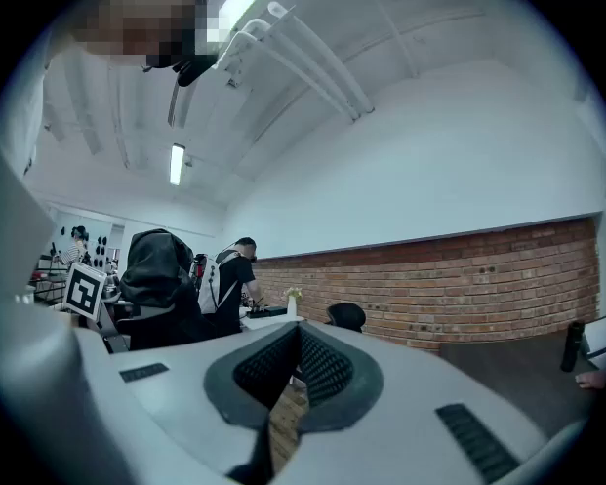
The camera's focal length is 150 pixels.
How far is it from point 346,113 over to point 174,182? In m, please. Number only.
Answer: 2.907
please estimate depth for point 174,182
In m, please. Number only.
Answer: 2.048
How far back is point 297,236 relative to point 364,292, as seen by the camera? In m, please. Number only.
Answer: 0.447
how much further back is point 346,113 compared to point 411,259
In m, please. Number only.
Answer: 0.309
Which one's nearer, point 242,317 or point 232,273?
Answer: point 232,273
